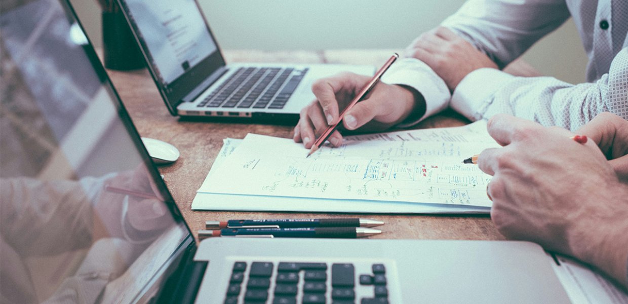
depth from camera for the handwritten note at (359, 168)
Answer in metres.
0.490m
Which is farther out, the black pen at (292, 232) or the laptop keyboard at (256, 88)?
the laptop keyboard
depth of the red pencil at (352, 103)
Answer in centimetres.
54.7cm
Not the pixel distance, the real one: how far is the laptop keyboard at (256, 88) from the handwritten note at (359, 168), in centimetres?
24.6cm
